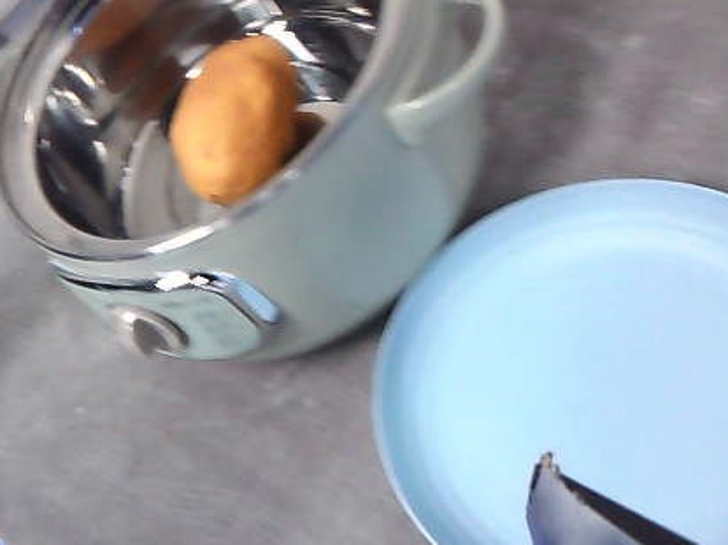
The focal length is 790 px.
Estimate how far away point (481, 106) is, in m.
0.405
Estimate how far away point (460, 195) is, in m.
0.395
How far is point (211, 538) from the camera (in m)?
0.421
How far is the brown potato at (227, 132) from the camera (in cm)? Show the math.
Actual size ≈ 8.6 cm
Edge pixels: (188, 184), (287, 55)
Size in pixels = √((287 − 188)² + (184 − 55)²) = 163 px
Depth = focal length × actual size / size in pixels = 790 × 8.6 / 163 = 41.7 cm
